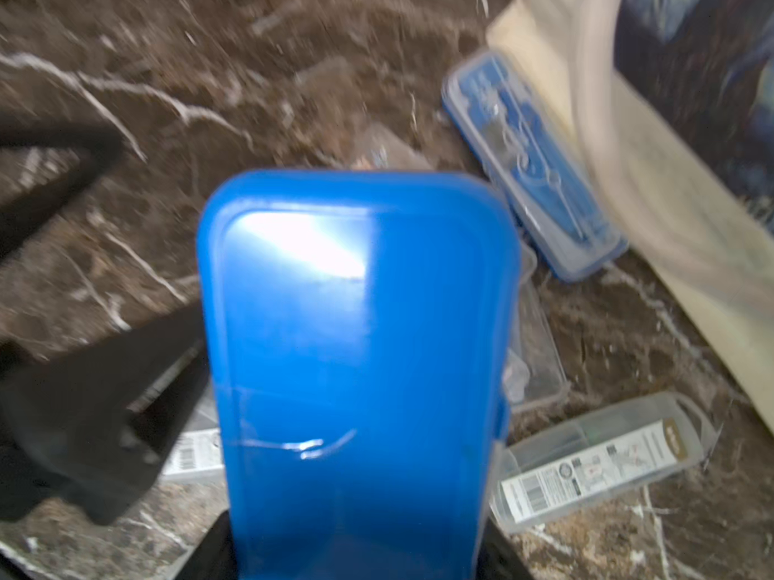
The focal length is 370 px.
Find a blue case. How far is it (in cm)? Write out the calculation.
Pixel: (492, 105)
Endpoints: (466, 61), (596, 270)
Span in pixels = √((596 - 466)² + (270 - 61)²) = 246 px
Actual span ≈ 15.8 cm
Distance from the camera = focal length × actual span / span in pixels = 370 × 15.8 / 246 = 23.8 cm
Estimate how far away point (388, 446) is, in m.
0.062
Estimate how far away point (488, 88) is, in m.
0.255
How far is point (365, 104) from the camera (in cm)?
27.6
